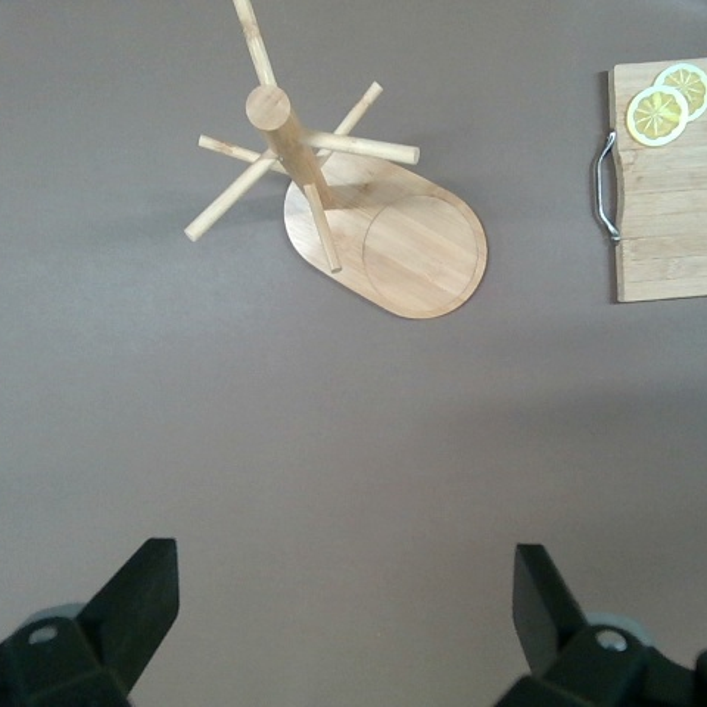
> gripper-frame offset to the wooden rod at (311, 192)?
4.8 centimetres left, 17.0 centimetres up, 31.0 centimetres forward
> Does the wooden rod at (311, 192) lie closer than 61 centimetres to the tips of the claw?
yes
